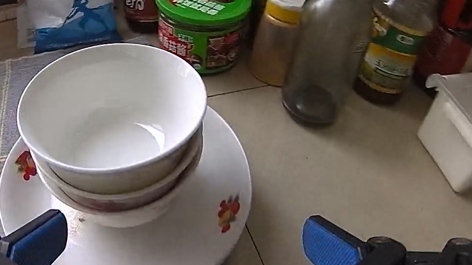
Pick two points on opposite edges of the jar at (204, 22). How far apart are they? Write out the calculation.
True size: about 8.9 cm
Edges: (159, 11), (243, 32)
Apparent size = sqrt((243 - 159)^2 + (32 - 11)^2) = 87 px
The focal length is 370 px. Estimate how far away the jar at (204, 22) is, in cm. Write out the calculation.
Distance = focal length * true size / apparent size = 370 * 8.9 / 87 = 37.9 cm
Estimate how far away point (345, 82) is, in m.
0.299
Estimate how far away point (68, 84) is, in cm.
22.4
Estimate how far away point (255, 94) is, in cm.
36.8
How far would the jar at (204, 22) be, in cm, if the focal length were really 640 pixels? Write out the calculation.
Distance = focal length * true size / apparent size = 640 * 8.9 / 87 = 65.5 cm
